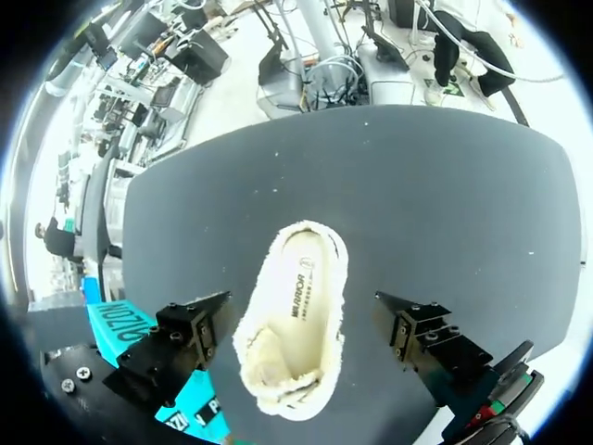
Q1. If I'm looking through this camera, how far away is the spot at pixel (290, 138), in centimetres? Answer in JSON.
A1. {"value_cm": 24.8}

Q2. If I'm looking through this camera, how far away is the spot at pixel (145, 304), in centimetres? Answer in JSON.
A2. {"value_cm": 34.7}

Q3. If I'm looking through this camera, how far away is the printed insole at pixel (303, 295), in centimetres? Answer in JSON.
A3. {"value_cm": 19.7}

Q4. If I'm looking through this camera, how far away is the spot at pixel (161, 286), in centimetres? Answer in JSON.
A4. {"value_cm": 32.0}

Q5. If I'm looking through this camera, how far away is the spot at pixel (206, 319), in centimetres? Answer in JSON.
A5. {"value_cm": 7.2}

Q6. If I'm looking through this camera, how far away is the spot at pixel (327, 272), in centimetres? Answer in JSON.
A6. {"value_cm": 17.5}

